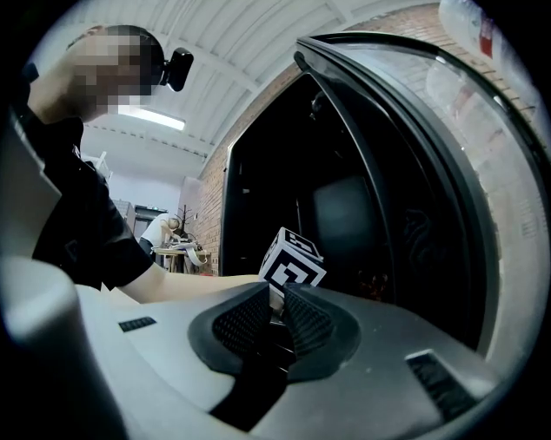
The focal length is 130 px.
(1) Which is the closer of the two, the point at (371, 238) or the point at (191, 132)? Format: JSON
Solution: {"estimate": "point at (371, 238)"}
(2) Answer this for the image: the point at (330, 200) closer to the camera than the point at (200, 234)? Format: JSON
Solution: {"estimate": true}
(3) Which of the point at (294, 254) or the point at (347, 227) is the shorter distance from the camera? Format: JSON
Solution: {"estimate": "point at (294, 254)"}
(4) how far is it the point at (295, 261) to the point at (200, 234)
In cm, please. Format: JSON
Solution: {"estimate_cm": 204.4}
